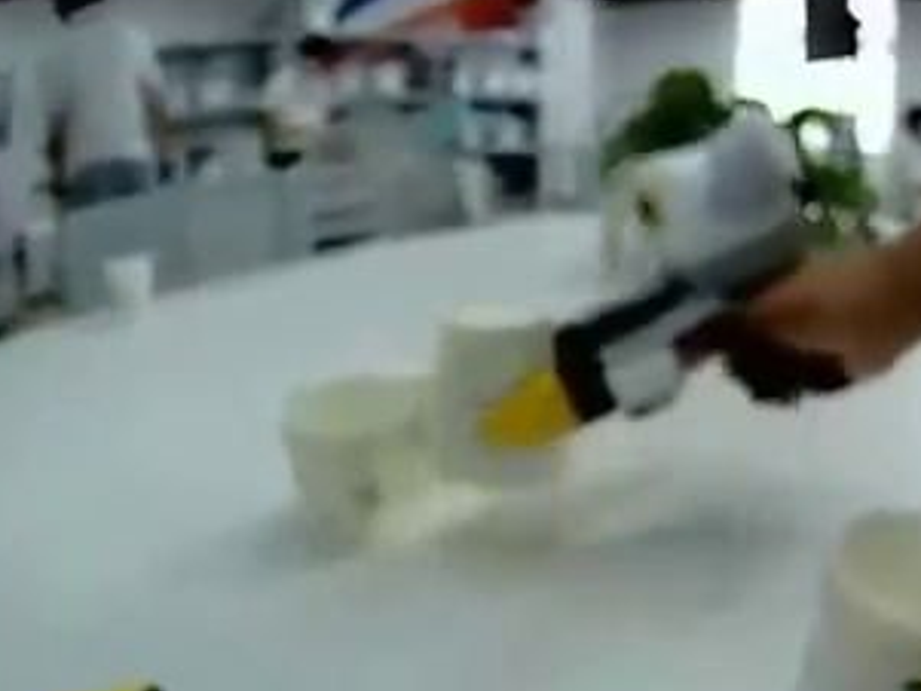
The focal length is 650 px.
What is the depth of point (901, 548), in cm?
20.8
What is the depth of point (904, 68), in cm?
400.7
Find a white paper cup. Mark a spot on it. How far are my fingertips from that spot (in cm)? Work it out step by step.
Where the fingertips would meet: at (502, 665), depth ≈ 12.4 cm
White paper cup: at (353, 429), depth ≈ 36.0 cm
Ahead = object depth − fingertip depth = 36.0 − 12.4 = 23.6 cm
Right of the fingertips ≈ -8.9 cm
Down from the fingertips ≈ -4.2 cm
Total distance = √(ahead² + right² + down²) = √(23.6² + (-8.9)² + (-4.2)²) = 25.6 cm
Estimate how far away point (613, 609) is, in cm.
32.0
